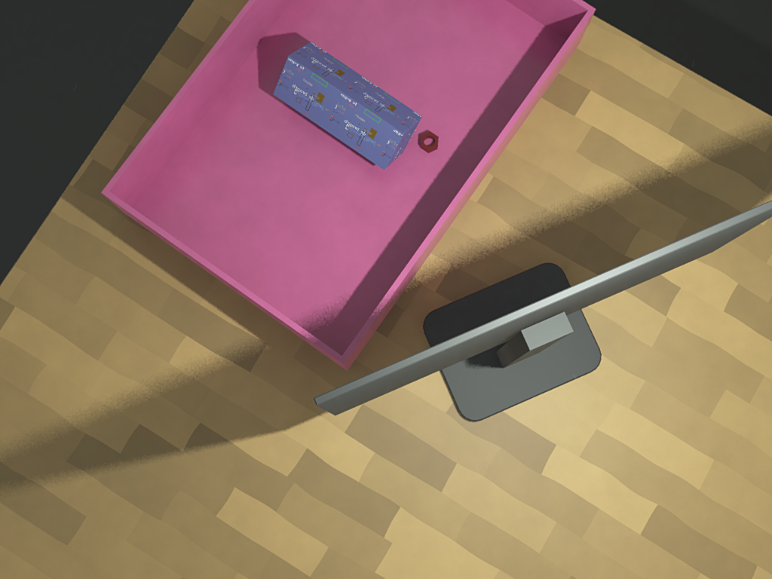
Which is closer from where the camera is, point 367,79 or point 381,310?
point 381,310

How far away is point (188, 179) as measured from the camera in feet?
4.786

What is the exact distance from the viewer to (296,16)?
1.497 metres

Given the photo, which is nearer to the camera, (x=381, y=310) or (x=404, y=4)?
(x=381, y=310)

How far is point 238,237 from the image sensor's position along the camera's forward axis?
1445 millimetres

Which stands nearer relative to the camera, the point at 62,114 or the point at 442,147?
the point at 442,147

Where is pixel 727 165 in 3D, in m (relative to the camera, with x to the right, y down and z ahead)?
(0.503, -0.182, 1.462)

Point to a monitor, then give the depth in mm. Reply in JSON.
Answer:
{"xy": [525, 330], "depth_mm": 1144}

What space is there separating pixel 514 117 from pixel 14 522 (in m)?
0.889

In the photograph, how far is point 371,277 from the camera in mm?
1435

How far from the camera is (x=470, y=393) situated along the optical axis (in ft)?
4.600

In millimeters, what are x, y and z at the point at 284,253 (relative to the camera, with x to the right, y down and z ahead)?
(-147, -52, 1441)

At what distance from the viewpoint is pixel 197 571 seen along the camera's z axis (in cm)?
137.6

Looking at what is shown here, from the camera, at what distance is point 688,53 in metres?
2.260

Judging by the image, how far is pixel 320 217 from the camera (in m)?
1.449

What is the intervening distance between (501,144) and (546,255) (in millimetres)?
182

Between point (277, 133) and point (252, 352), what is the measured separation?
325mm

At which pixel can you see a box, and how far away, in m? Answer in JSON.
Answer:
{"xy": [346, 105], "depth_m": 1.388}

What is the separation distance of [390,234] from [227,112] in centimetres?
30.4
